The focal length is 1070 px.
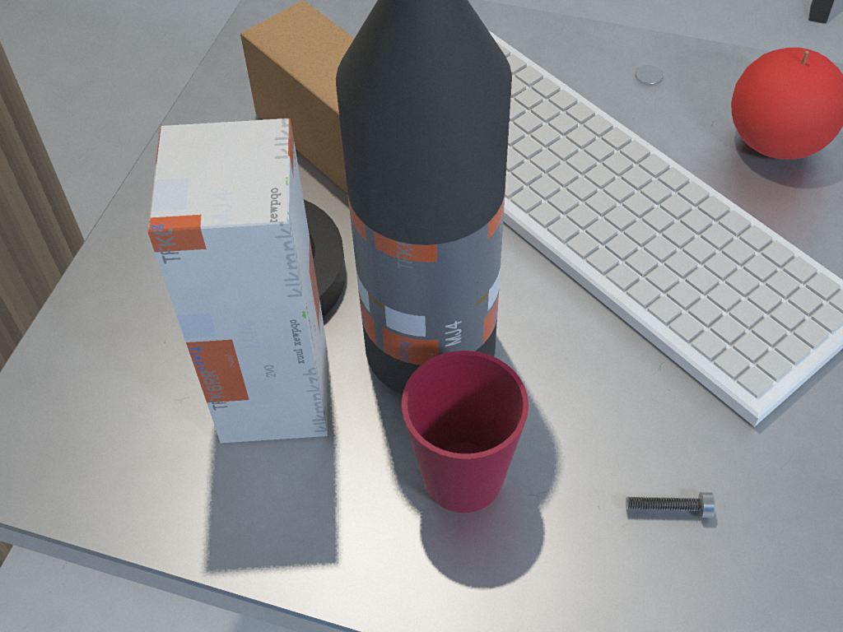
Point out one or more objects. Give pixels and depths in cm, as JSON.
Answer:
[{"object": "coin", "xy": [649, 75], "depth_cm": 87.0}, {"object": "box", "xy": [242, 275], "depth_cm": 54.2}]

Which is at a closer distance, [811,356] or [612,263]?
[811,356]

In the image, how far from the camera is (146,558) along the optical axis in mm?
631

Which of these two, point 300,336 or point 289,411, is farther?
point 289,411

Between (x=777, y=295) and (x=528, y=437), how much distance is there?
19.8 cm

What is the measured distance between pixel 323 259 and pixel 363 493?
171 mm

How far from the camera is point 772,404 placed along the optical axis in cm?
67.0

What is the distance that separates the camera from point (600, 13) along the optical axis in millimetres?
2129

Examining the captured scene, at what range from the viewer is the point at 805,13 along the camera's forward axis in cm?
211.6

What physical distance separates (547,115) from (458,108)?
0.336 m

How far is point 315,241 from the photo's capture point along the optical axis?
2.437ft

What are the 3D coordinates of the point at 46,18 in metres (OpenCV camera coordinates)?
(-0.758, -0.602, 2.156)

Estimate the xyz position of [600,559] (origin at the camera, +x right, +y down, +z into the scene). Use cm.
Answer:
(10.5, 14.3, 62.5)

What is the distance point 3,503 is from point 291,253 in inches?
10.65

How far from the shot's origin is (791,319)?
703 mm

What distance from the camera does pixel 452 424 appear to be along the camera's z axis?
653 mm

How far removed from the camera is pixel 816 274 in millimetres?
729

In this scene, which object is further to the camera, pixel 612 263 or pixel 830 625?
pixel 612 263
